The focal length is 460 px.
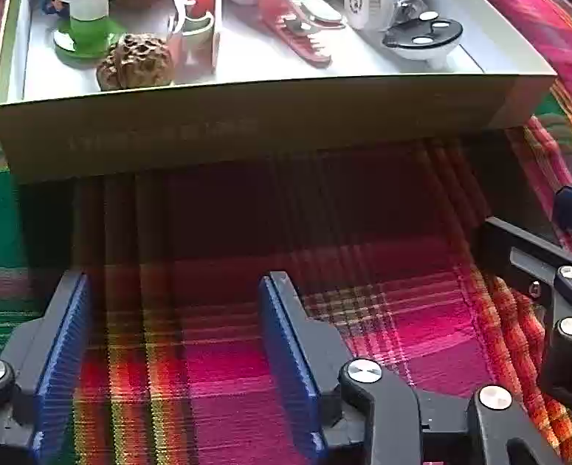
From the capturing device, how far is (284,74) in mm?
190

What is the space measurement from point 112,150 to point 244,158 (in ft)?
0.153

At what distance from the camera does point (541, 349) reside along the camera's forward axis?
14.7cm

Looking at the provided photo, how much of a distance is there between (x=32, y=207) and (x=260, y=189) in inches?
3.02

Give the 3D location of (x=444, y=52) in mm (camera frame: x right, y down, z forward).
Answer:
(86, -87, 211)

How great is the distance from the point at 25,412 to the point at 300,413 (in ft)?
0.160

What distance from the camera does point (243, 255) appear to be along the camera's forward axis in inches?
5.52

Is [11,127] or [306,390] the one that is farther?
[11,127]

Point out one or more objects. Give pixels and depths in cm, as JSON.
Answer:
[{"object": "white-and-black gadget", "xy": [423, 38], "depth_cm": 21.0}, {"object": "white cylinder", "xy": [369, 3], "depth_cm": 20.7}, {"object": "shallow green-walled box", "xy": [249, 116], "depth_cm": 13.8}, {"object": "white-and-green toy cup", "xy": [88, 9], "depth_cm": 15.2}, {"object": "pink clip", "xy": [299, 20], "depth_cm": 19.4}, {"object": "pink case", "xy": [198, 20], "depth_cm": 17.6}]

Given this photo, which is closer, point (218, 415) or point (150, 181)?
point (218, 415)

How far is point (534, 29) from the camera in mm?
305

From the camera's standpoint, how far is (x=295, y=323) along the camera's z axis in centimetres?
9.6

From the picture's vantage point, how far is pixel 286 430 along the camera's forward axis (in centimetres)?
11.5

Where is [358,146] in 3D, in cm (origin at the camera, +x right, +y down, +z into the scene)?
(2.9, -3.3, 17.6)

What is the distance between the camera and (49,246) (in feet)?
0.410

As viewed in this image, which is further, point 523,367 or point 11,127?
point 523,367

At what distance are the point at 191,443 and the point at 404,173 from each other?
12.4 cm

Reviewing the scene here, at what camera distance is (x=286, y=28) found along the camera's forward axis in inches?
8.02
